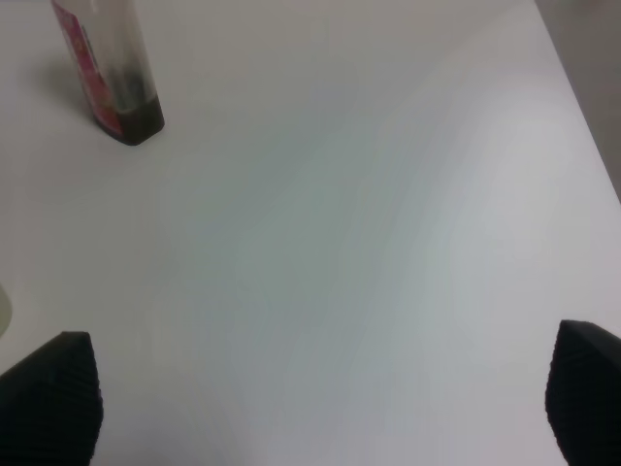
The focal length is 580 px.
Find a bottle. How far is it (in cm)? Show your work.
Position in the image: (112, 68)
Endpoints: (79, 76), (147, 59)
Apparent size = sqrt((147 - 79)**2 + (76 - 59)**2) = 70 px
Real size ~ 5.3 cm
Depth = focal length * real size / apparent size = 580 * 5.3 / 70 = 43.9 cm
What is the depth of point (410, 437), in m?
0.322
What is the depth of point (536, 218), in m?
0.424
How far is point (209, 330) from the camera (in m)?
0.362
